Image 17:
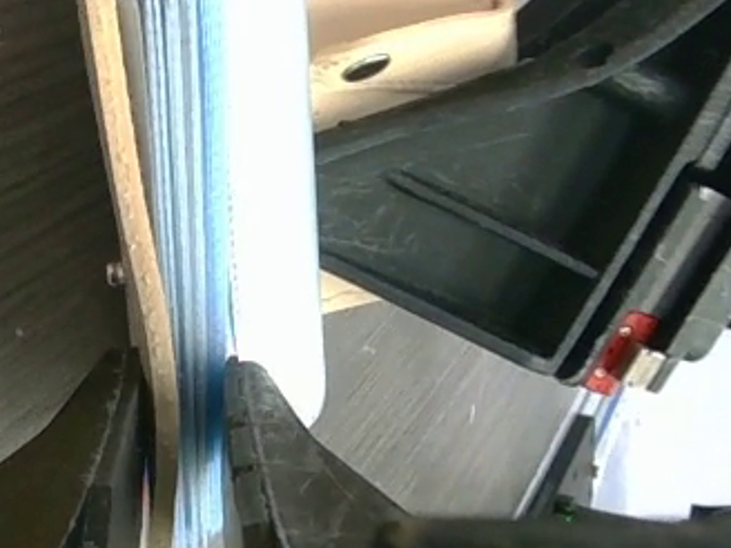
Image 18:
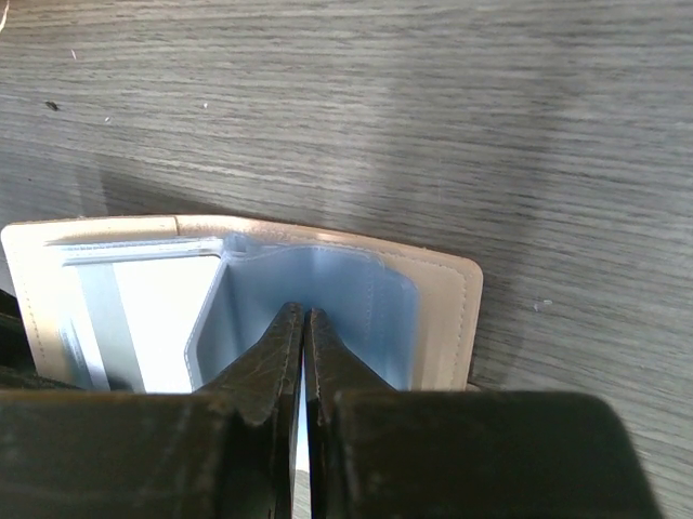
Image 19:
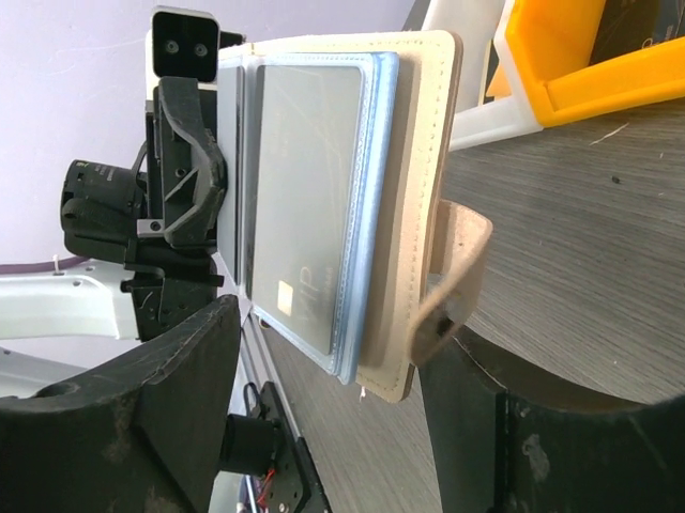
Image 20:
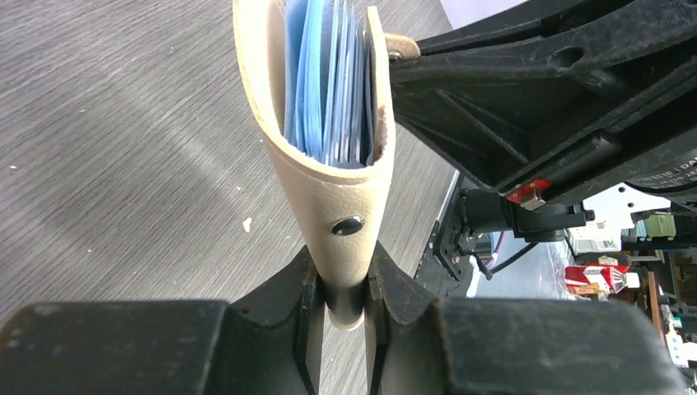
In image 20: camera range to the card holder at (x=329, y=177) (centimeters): 6.2
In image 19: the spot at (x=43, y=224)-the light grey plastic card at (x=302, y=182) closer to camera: light grey plastic card at (x=302, y=182)
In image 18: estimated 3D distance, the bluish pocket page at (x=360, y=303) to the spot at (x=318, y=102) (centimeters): 5.8
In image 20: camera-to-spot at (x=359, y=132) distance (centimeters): 7.3
